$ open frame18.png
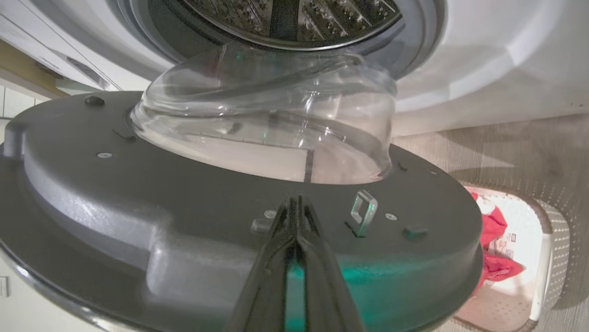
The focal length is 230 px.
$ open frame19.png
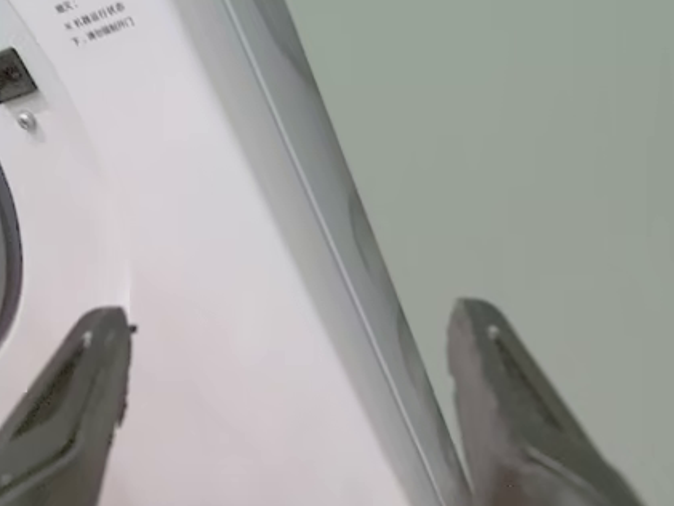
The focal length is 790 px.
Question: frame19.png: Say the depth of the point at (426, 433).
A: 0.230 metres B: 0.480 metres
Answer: B

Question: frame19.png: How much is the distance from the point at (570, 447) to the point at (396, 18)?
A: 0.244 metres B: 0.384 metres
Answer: A

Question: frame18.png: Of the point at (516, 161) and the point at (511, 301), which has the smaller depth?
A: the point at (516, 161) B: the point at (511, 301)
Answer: B

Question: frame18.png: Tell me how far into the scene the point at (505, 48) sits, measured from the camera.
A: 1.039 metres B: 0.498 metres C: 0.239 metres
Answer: C

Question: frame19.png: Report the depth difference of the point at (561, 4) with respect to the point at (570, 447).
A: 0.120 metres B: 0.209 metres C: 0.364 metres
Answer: B

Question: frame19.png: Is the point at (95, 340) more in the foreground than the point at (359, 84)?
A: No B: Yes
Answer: B

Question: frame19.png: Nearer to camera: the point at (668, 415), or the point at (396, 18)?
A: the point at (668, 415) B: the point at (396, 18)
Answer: B

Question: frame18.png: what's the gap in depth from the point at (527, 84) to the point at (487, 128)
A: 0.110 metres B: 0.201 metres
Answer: B

